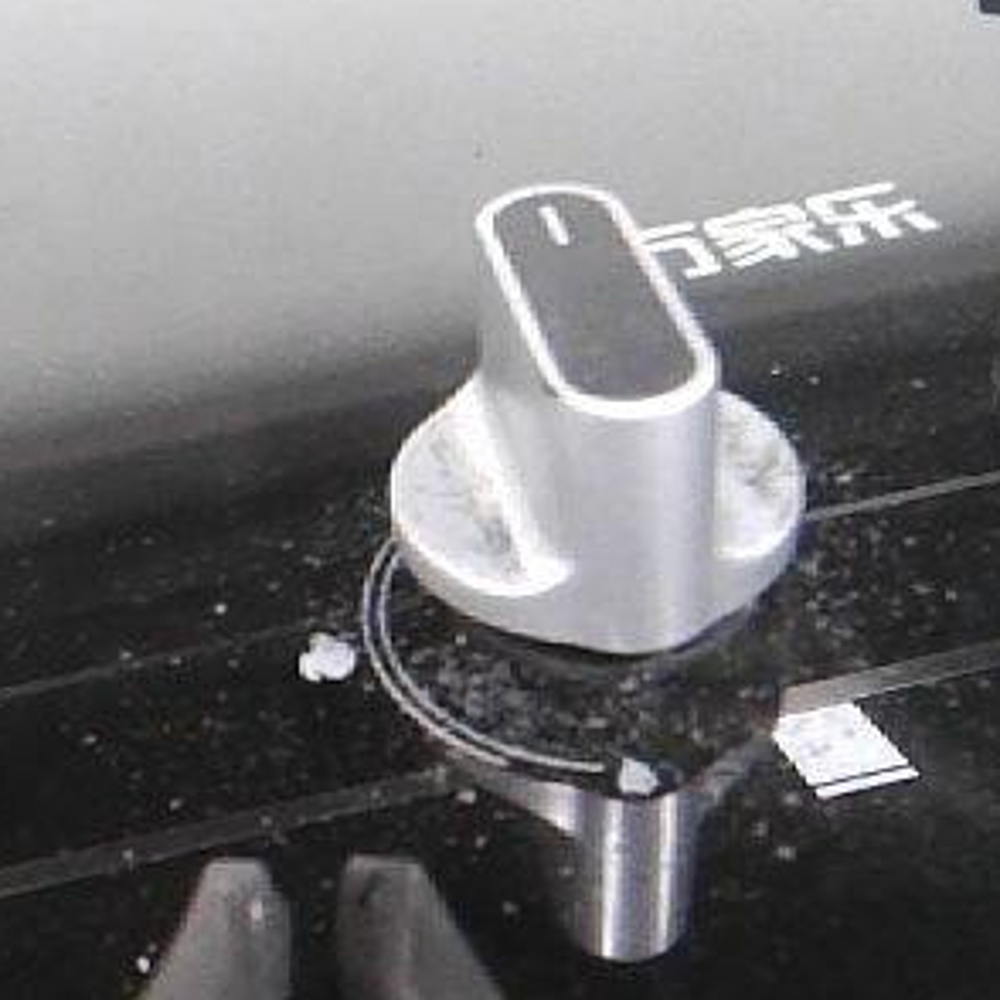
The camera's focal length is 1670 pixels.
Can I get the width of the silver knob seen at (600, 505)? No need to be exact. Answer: About 4 cm.
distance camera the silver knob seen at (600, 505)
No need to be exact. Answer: Approximately 16 cm.
